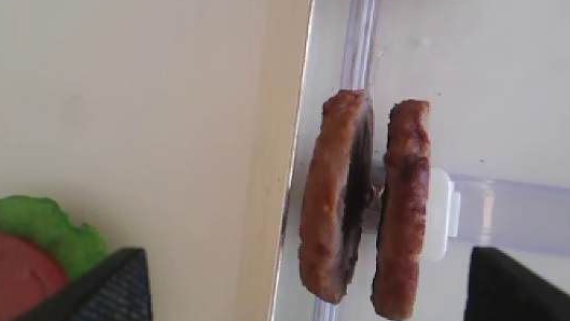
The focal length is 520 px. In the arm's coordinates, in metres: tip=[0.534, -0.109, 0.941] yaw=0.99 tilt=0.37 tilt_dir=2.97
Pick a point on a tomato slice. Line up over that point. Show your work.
Tomato slice: at (10, 276)
Going straight down, the gripper lands at: (333, 239)
Offset right in the image ≈ -0.169 m
Offset up in the image ≈ -0.033 m
Image right, in the arm's axes = (cos(yaw), sin(yaw)) = (cos(0.99), sin(0.99)) = (0.549, 0.836)
Image up, in the arm's axes = (-sin(yaw), cos(yaw)) = (-0.836, 0.549)
Move = offset right × image right + offset up × image up = -0.169 × (0.549, 0.836) + (-0.033) × (-0.836, 0.549) = (-0.065, -0.159) m
Target = tip + move = (0.534, -0.109) + (-0.065, -0.159) = (0.469, -0.268) m
Distance to move = √((-0.065)² + (-0.159)²) = 0.172 m
Lined up already (within 0.02 m)? 0.172 ≥ 0.02, so no
